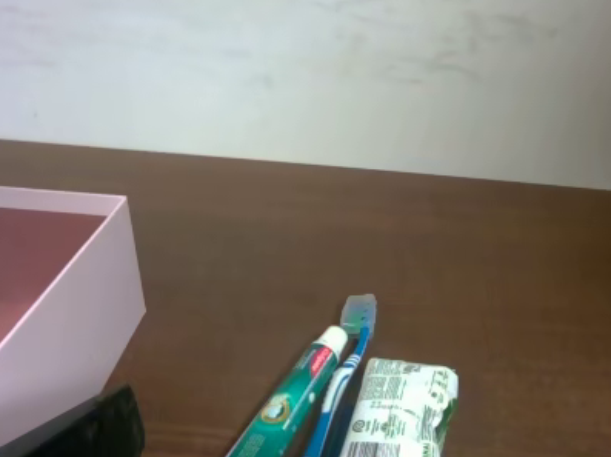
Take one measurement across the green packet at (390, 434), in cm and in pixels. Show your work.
Actual size: about 4.9 cm
Opposite edges: (348, 430), (443, 439)
Size in the image = sqrt((443 - 348)^2 + (439 - 430)^2) = 95 px
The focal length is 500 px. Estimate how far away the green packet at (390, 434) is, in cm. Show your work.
Depth = focal length * actual size / size in the image = 500 * 4.9 / 95 = 25.8 cm
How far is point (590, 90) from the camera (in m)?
0.591
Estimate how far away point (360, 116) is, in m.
0.596
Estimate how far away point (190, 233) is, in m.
0.457
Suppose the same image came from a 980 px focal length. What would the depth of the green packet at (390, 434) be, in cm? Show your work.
Depth = focal length * actual size / size in the image = 980 * 4.9 / 95 = 50.5 cm
